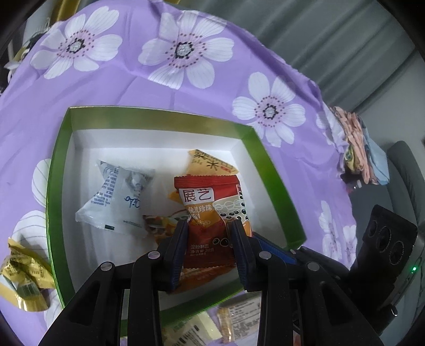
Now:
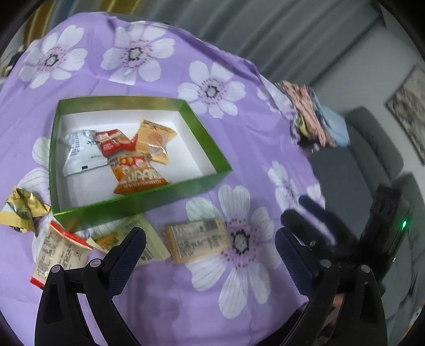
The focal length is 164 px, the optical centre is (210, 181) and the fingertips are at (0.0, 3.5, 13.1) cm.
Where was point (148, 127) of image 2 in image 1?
[204, 165]
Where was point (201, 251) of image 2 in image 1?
[255, 329]
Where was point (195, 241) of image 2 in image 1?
[251, 321]
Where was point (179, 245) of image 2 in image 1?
[235, 328]
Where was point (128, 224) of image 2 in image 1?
[178, 325]
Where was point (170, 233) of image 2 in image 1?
[226, 315]
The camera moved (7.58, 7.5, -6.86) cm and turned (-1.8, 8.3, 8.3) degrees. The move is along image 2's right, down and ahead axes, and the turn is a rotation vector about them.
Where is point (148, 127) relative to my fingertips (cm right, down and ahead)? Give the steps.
In image 1: (204, 165)
Lens distortion: too large to triangulate
Depth ≈ 27.6 cm
Right of the camera ≈ -11.7 cm
Down from the camera ≈ -10.0 cm
From the fingertips = (right, down, depth) − fingertips = (-11.7, -10.0, 27.6) − (0.0, 3.5, 13.1) = (-11.7, -13.5, 14.5) cm
Between the fingers? no
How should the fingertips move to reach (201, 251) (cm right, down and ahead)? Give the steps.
In image 1: (255, 329)
Lens distortion: too large to triangulate
Depth ≈ 22.2 cm
Right of the camera ≈ -1.3 cm
Down from the camera ≈ 10.1 cm
From the fingertips = (right, down, depth) − fingertips = (-1.3, 10.1, 22.2) − (0.0, 3.5, 13.1) = (-1.3, 6.6, 9.1) cm
Between the fingers? no
